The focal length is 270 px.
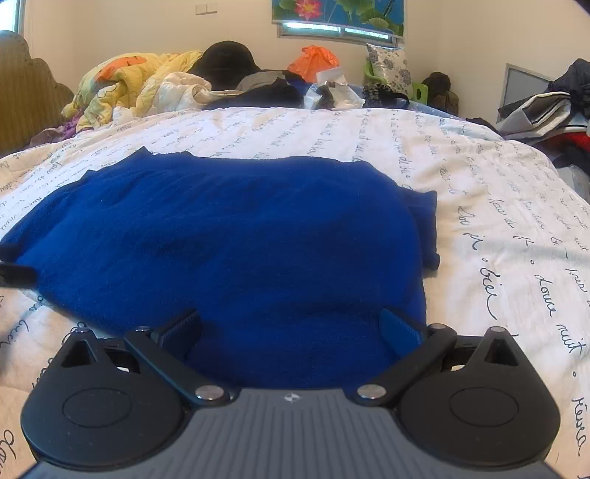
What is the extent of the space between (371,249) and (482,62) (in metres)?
2.747

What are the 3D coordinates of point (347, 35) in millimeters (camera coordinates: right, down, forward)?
(483, -1850, 1846)

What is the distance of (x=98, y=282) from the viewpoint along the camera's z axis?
139 millimetres

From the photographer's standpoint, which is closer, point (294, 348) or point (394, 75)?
point (294, 348)

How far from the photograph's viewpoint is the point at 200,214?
0.174 meters

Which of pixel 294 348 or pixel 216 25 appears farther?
pixel 216 25

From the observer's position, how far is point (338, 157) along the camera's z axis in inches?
13.34

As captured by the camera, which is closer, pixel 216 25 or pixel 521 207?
pixel 521 207

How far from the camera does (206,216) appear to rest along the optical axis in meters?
0.172

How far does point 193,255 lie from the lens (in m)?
0.149

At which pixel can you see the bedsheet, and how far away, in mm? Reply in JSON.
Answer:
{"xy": [497, 206], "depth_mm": 241}

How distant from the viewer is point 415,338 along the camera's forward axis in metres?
0.088

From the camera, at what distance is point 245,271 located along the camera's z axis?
0.140 metres

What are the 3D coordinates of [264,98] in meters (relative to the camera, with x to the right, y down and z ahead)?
(-0.083, -0.460, 0.756)

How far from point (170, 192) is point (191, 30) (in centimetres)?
225.9

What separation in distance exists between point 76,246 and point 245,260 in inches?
5.49

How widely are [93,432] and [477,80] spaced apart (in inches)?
113.35

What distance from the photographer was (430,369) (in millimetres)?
67
